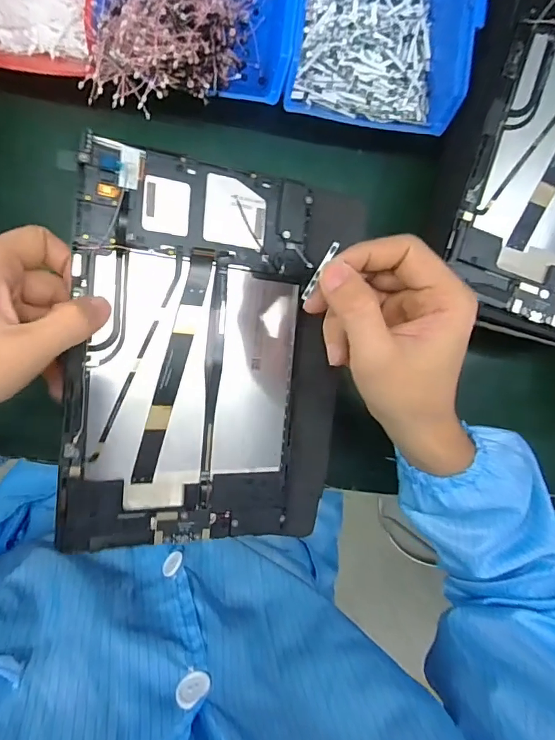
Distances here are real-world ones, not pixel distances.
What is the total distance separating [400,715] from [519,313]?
256mm

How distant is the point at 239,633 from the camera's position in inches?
11.60

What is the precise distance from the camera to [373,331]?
24.3 centimetres

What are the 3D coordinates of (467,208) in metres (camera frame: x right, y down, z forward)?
(0.121, -0.104, 0.306)

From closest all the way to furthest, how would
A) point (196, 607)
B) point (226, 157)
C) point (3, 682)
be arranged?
point (3, 682) < point (196, 607) < point (226, 157)

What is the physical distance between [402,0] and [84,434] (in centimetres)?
39.6

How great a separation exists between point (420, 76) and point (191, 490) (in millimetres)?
347

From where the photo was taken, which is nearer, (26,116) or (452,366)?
(452,366)

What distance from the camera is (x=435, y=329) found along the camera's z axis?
25.4 centimetres

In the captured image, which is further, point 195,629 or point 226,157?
point 226,157

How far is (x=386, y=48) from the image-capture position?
0.351 meters

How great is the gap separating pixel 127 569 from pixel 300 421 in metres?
0.182

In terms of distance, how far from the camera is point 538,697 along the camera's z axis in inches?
11.17

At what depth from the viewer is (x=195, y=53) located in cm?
28.8

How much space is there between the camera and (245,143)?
363mm

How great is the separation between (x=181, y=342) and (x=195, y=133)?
184mm

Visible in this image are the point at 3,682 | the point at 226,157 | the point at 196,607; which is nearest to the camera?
the point at 3,682

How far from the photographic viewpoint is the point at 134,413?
0.271 metres

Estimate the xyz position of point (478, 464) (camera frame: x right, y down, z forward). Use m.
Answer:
(0.127, 0.060, 0.301)

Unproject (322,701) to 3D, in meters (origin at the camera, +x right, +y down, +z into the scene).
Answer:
(0.026, 0.196, 0.270)

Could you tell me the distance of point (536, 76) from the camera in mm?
310

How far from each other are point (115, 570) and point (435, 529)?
245 mm
